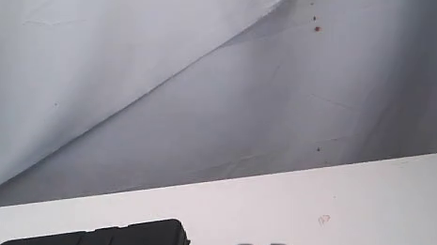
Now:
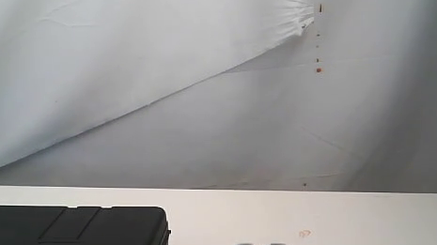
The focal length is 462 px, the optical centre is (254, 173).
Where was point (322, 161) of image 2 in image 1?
[333, 123]
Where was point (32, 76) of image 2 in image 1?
[26, 83]
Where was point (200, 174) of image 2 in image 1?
[211, 153]
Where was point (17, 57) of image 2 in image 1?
[7, 66]
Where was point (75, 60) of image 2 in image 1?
[65, 60]
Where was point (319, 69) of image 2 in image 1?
[317, 28]
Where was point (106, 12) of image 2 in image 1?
[87, 5]
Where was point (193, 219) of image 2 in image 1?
[210, 217]
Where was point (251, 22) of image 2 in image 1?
out of view
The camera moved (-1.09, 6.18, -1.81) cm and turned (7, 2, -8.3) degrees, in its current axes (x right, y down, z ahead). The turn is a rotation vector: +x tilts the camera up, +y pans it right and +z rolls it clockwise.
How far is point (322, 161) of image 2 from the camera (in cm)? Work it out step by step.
In image 1: (333, 123)
Lens distortion: small
With the camera's turn undone = (333, 123) rotated by (-7, -2, 8.3) degrees = (318, 190)
Shift in y = 190 − 161 = 29 px
Pixels from centre = 190 − 173 = 17 px
Depth = (focal length × move down − pixels from centre × move ahead) ÷ shift = (462 × 6.18 − 17 × (-1.81)) ÷ 29 = (2855.16 − (-30.77)) ÷ 29 = 2885.93 ÷ 29 = 99.5 cm
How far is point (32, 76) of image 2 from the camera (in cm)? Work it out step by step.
In image 1: (26, 83)
Lens distortion: small
With the camera's turn undone = (26, 83) rotated by (-7, -2, 8.3) degrees = (22, 106)
Shift in y = 106 − 76 = 30 px
Pixels from centre = 106 − 173 = -67 px
Depth = (focal length × move down − pixels from centre × move ahead) ÷ shift = (462 × 6.18 − (-67) × (-1.81)) ÷ 30 = (2855.16 − 121.27) ÷ 30 = 2733.89 ÷ 30 = 91.1 cm
